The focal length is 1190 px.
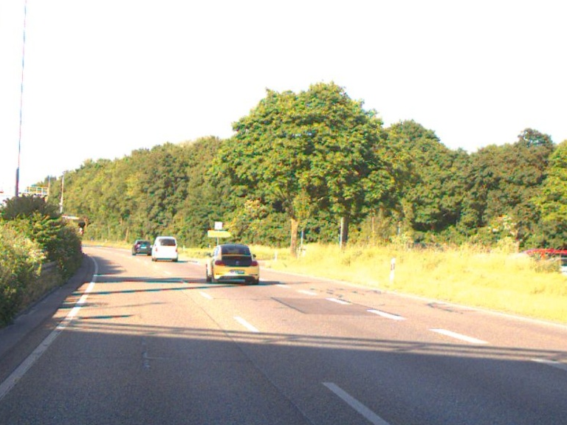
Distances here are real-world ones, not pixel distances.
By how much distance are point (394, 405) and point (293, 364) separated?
12.5ft

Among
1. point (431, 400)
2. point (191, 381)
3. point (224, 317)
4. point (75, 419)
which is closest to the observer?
point (75, 419)

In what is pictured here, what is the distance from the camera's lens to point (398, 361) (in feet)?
52.3

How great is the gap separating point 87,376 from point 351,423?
3926 millimetres

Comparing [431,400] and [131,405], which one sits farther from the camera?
[431,400]

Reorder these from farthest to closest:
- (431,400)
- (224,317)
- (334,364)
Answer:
1. (224,317)
2. (334,364)
3. (431,400)

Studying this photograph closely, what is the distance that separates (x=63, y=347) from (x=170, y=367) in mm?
2895

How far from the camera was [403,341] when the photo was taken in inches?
769

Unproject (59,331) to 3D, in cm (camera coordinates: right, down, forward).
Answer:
(-369, 187, 1940)

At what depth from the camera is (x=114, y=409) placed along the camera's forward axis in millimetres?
10632

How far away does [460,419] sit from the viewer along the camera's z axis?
417 inches

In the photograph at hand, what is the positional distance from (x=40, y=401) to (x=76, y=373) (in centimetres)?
243

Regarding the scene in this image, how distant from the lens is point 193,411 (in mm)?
10714

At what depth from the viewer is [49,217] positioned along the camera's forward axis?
41.1 meters

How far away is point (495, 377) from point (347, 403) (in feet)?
11.3

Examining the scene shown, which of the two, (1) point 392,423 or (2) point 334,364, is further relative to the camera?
(2) point 334,364

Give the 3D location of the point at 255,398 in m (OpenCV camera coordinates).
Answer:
(-0.28, 1.74, 11.73)

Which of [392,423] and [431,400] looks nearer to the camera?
[392,423]

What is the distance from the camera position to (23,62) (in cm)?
4280

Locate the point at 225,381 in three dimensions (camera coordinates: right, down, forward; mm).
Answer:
(-635, 1758, 13011)

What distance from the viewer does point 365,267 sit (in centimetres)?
5583

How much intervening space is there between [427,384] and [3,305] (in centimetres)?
881

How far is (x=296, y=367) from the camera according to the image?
48.4ft
